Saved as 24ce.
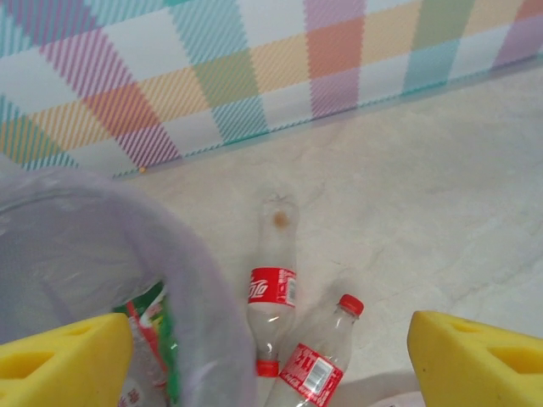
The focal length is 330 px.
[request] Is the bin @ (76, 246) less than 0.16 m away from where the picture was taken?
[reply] Nope
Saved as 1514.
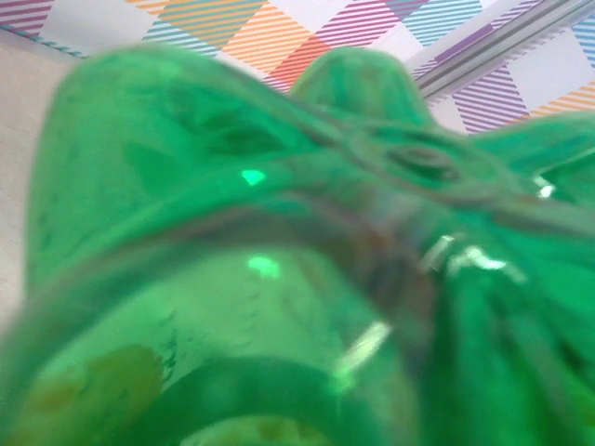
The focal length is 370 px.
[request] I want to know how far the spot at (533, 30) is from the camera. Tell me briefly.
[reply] Approximately 0.534 m.
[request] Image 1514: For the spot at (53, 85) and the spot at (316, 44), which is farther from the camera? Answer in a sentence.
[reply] It's the spot at (316, 44).
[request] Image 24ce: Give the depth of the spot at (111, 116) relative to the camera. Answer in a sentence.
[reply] That's 0.535 m.
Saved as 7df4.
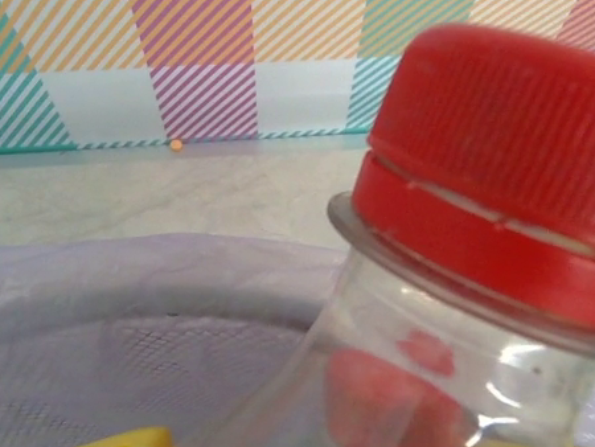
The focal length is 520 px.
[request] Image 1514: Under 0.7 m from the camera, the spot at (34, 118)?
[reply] Yep
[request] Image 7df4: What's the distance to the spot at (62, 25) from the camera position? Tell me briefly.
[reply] 0.396 m from the camera.
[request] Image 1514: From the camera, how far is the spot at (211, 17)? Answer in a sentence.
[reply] That's 0.413 m.
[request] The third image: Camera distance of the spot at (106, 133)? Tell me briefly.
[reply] 0.496 m or so.
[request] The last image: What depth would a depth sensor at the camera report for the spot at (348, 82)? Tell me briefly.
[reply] Somewhere near 0.475 m.
